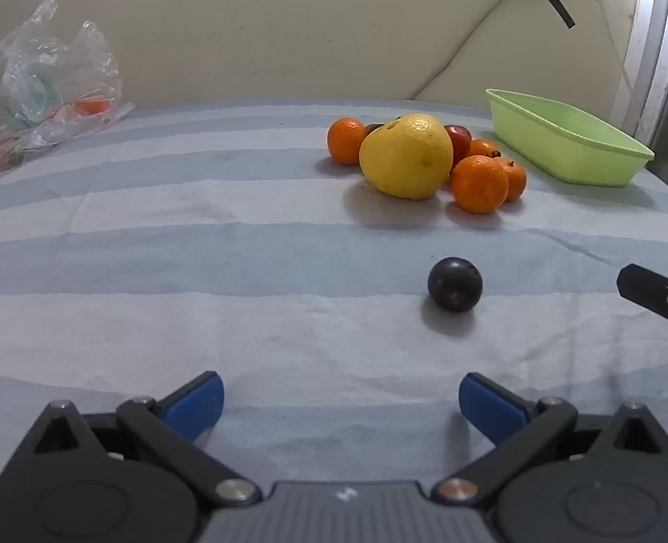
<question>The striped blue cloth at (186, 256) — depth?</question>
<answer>About 209 mm</answer>
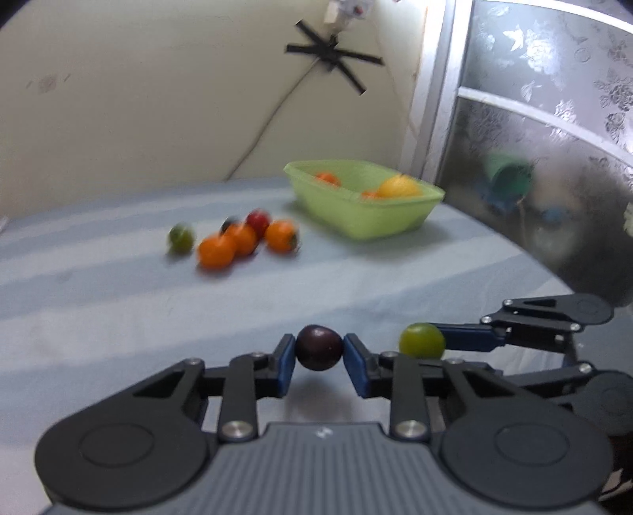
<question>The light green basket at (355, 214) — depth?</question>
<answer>About 299 mm</answer>
